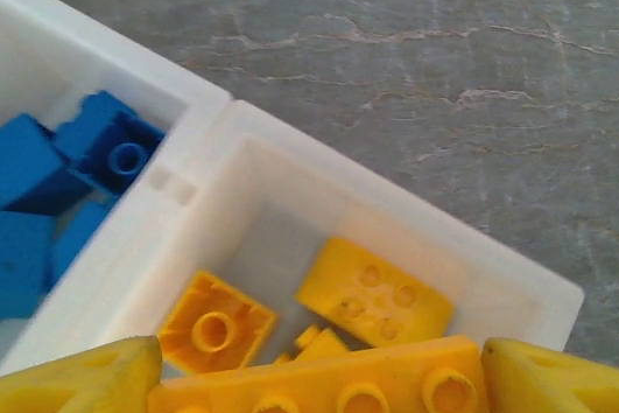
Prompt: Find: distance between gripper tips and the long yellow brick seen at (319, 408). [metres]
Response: 0.014 m.

